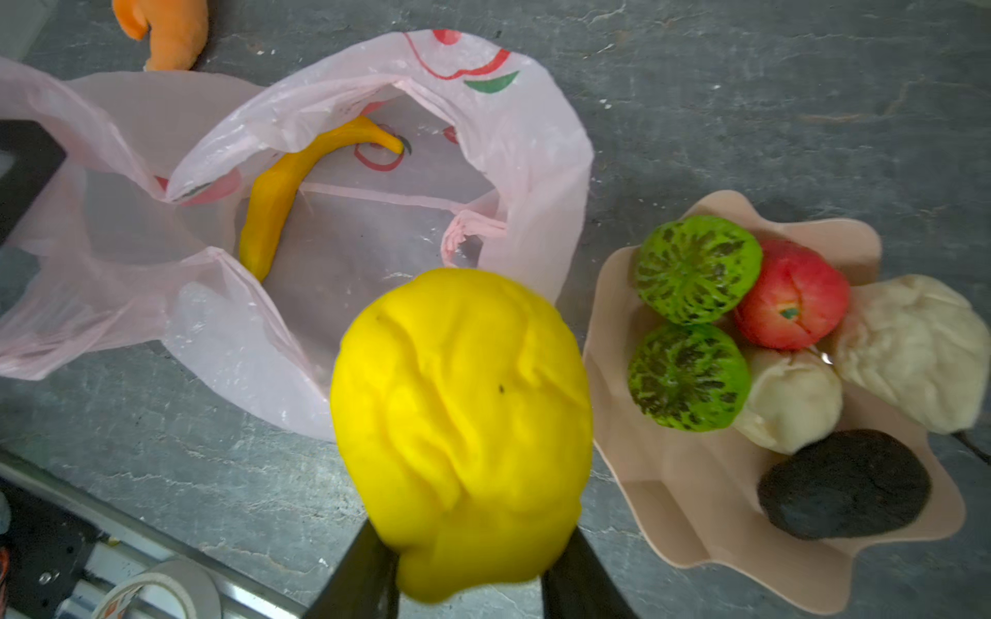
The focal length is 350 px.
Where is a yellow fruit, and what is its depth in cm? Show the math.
Pixel: (462, 409)
Endpoints: (344, 458), (588, 398)
Span in the image = sqrt((588 - 344)^2 + (458 - 398)^2) = 251 px
Real span: about 5.2 cm
Depth = focal length * real span / span in the image = 350 * 5.2 / 251 = 7.3 cm
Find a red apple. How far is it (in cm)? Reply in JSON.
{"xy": [796, 302], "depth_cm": 22.3}
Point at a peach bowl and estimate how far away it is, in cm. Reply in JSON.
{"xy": [686, 475], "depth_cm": 26.6}
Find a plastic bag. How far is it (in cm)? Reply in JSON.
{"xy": [514, 134], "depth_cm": 17.9}
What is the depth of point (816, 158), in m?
0.32
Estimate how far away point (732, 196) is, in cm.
25.2
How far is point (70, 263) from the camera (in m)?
0.16
